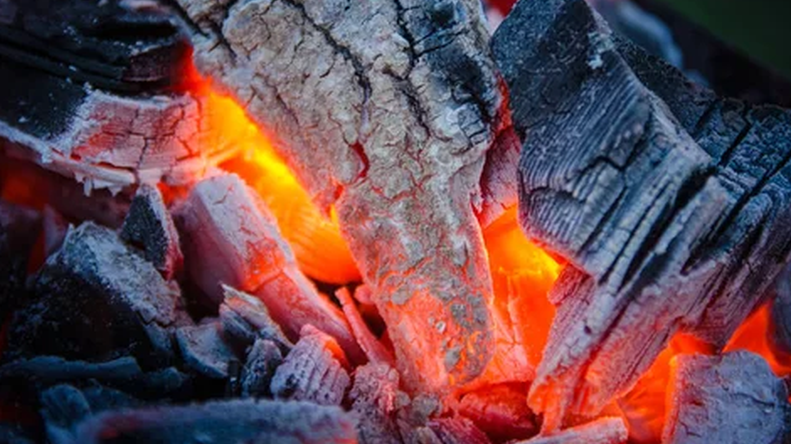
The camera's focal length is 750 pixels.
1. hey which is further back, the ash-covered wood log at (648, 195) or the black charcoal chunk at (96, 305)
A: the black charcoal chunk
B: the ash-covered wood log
A
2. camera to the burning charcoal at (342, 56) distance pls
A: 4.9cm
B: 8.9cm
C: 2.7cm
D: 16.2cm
D
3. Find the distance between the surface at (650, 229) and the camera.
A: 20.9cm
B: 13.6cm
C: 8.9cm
B
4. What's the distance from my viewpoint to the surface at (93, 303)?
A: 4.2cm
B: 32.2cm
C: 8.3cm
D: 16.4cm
D
